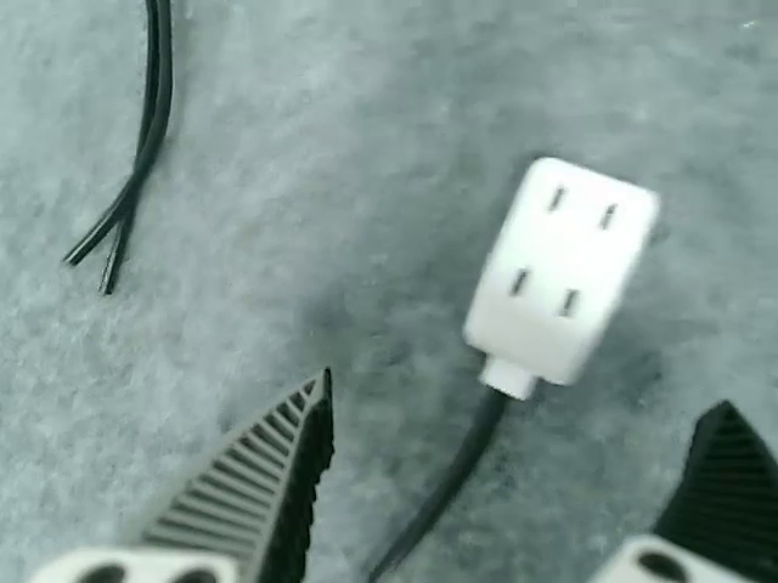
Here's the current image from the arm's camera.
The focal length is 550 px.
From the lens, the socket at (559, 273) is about 0.13 metres away.
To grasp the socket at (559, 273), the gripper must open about 0.03 metres.
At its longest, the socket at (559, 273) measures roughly 0.06 metres.
